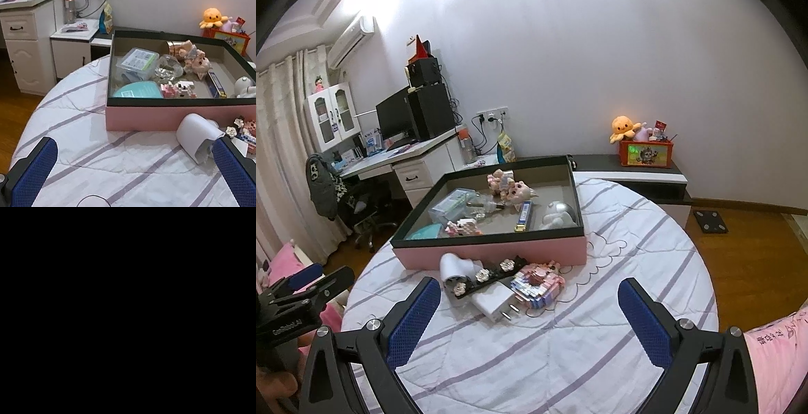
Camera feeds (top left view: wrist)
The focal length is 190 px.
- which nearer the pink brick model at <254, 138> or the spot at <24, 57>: the pink brick model at <254, 138>
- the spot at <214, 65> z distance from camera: 419 mm
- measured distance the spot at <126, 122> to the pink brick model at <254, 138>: 193 mm
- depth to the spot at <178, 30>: 1384 mm
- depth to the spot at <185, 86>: 275 mm
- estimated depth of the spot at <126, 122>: 254 mm
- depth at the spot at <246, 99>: 242 mm
